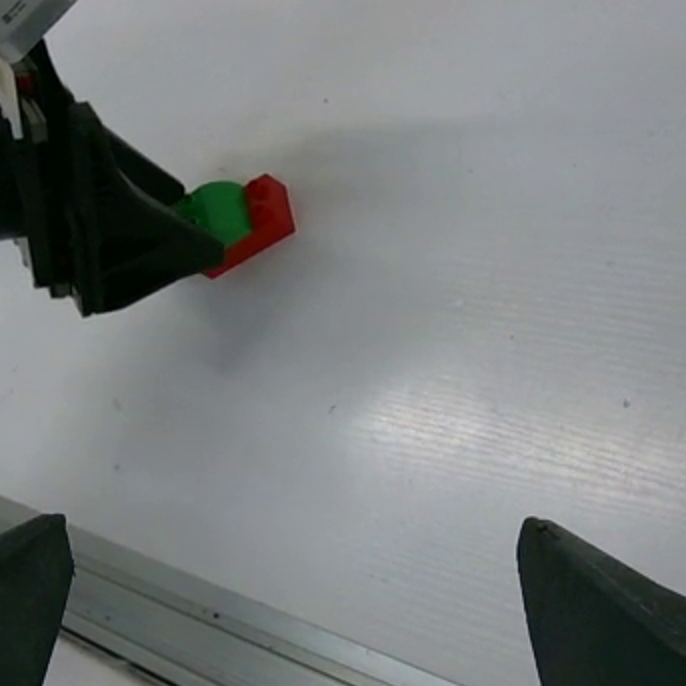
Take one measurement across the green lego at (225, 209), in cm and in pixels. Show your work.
Actual size: about 3.6 cm
Edge pixels: (196, 190), (251, 227)
Size in the image = sqrt((251 - 196)^2 + (227 - 190)^2) = 66 px
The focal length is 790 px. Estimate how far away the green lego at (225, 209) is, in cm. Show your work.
Distance = focal length * actual size / size in the image = 790 * 3.6 / 66 = 43.1 cm
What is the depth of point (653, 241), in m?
0.330
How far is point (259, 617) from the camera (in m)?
0.421
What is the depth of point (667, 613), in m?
0.096
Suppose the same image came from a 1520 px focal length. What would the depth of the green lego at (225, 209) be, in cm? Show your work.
Distance = focal length * actual size / size in the image = 1520 * 3.6 / 66 = 82.9 cm
